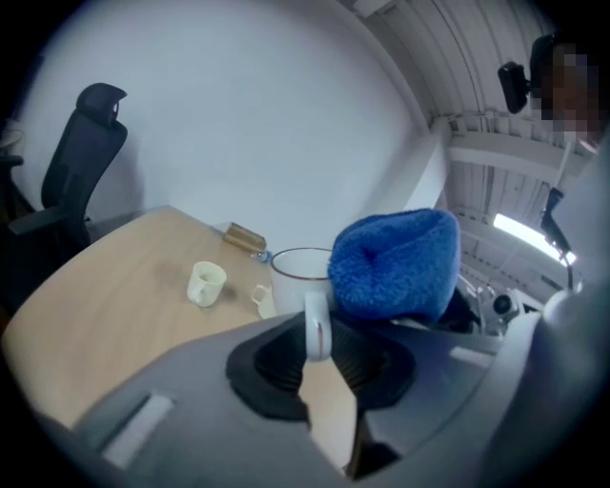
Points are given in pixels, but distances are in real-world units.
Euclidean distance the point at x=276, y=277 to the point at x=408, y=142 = 1735 mm
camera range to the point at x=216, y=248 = 602 mm
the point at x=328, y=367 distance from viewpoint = 362 mm
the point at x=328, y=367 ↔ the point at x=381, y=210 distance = 1210 mm
